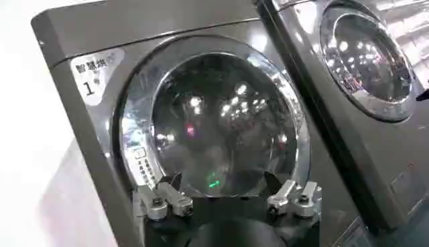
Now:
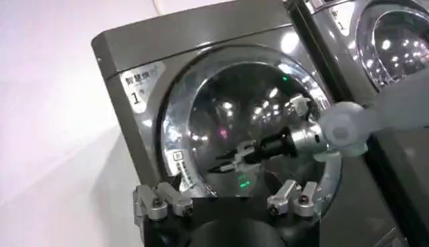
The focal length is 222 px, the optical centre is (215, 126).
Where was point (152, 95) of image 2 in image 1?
[109, 86]
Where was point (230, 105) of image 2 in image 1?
[197, 101]
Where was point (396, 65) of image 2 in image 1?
[352, 66]
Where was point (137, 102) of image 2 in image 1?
[90, 93]
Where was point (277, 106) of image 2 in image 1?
[245, 103]
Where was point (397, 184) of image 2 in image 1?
[358, 176]
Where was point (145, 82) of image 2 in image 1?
[100, 71]
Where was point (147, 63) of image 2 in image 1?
[103, 49]
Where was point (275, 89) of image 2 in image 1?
[244, 84]
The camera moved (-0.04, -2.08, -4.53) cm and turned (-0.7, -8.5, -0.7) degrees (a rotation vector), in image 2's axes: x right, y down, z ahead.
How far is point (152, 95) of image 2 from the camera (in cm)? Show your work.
Match in image 1: (109, 86)
Lens distortion: small
Without the rotation = (109, 86) rotated by (0.7, 8.5, 0.7) degrees = (147, 84)
Disparity in y = 84 − 95 = -11 px
Pixels from centre = 84 − 126 = -42 px
Depth = (focal length × move down − pixels from centre × move ahead) ÷ disparity = (222 × (-2.08) − (-42) × (-4.53)) ÷ (-11) = (-461.76 − 190.26) ÷ (-11) = -652.02 ÷ (-11) = 59.3 cm
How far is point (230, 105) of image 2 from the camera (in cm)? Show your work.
Match in image 1: (197, 101)
Lens distortion: small
Without the rotation = (197, 101) rotated by (0.7, 8.5, 0.7) degrees = (230, 98)
Disparity in y = 98 − 105 = -7 px, too small to triangulate
Depth by eye ≈ 65.8 cm
